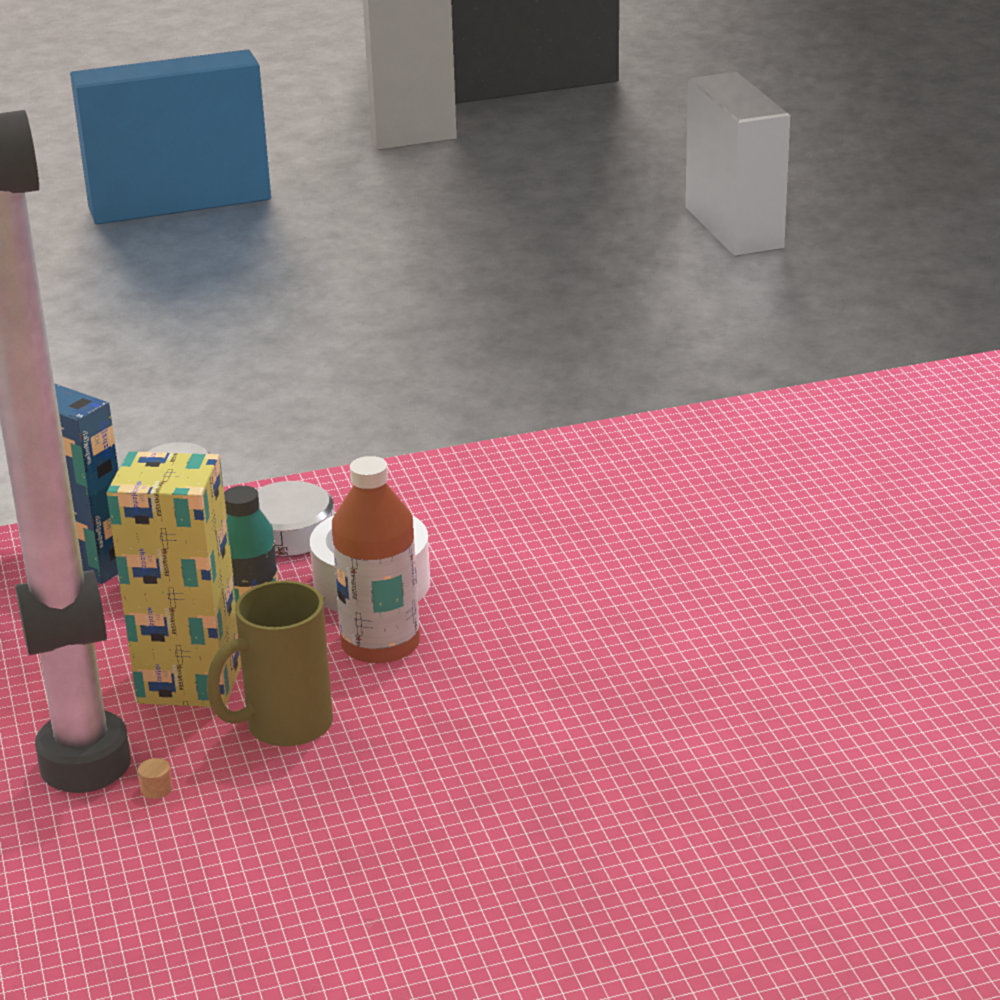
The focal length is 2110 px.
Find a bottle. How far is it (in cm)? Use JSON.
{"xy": [375, 568], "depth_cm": 171.4}
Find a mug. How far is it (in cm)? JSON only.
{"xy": [279, 664], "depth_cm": 162.8}
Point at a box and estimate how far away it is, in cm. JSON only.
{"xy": [174, 574], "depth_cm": 165.1}
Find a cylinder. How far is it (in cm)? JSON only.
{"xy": [155, 778], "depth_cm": 160.7}
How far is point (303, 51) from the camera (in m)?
4.991
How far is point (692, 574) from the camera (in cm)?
186.6
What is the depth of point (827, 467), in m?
2.021
